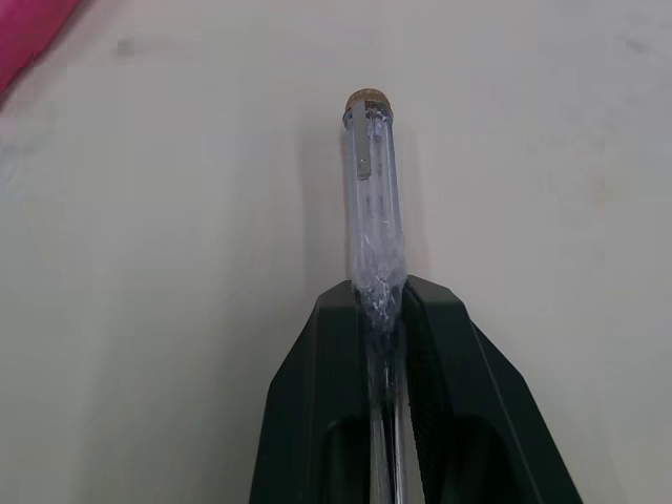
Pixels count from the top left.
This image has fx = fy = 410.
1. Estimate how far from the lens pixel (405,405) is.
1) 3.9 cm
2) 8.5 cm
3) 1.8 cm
2)
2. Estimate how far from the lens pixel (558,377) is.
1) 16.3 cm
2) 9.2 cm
2)
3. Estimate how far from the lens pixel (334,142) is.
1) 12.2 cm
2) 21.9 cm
1)
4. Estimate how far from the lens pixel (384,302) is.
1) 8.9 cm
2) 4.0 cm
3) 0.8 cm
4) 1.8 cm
1)
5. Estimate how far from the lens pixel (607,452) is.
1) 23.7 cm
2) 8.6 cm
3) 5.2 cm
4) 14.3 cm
2)
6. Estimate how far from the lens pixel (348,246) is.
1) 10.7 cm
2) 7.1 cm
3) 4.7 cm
1)
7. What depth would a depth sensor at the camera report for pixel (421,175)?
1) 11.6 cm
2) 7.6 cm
1)
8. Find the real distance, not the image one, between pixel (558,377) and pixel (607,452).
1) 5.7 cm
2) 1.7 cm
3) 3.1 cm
2)
